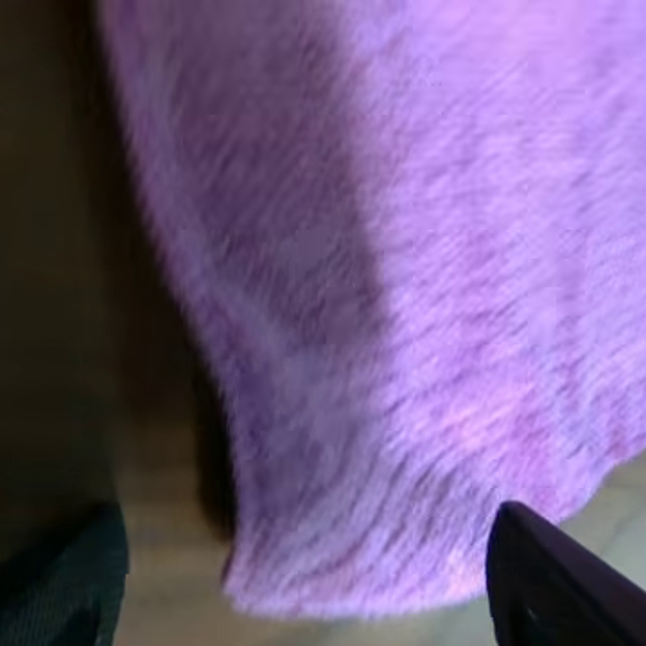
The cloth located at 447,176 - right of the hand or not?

yes

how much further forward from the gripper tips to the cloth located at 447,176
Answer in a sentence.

Along the tool axis, the cloth located at 447,176 sits beyond the tool tip by 65 mm.

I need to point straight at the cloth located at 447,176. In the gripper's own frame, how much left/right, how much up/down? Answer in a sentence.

To line the gripper up with the cloth located at 447,176 in its own frame, it should move 34 mm to the right and 44 mm up.

